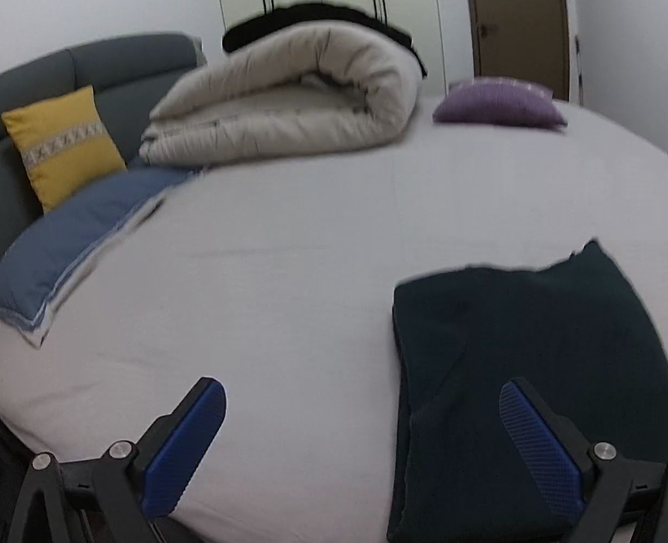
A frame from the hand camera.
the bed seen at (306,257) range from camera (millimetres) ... 447
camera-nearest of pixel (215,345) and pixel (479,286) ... pixel (479,286)
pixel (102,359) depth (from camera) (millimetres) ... 352
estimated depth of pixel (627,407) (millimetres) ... 153
